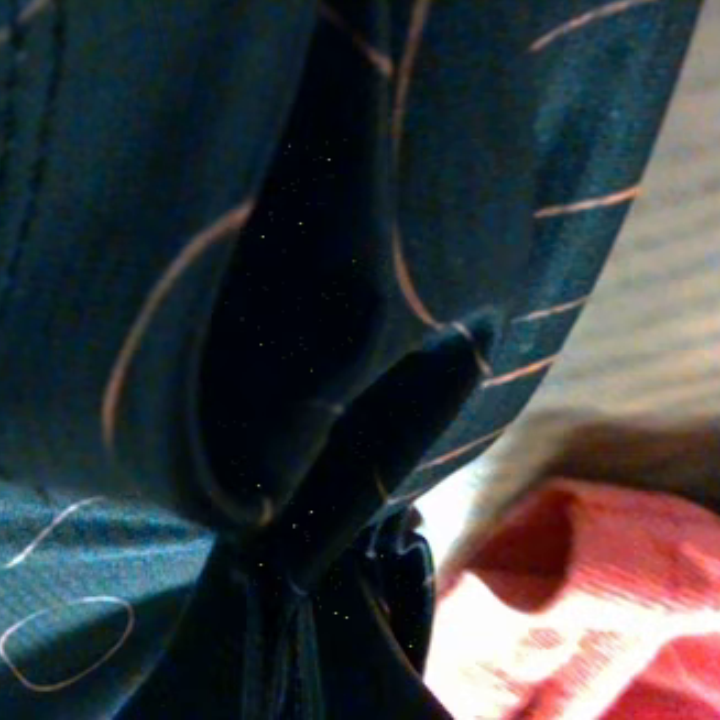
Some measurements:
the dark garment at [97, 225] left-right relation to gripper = left
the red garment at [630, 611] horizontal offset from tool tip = 4.1 cm to the right
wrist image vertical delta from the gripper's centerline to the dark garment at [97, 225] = 5.3 cm up
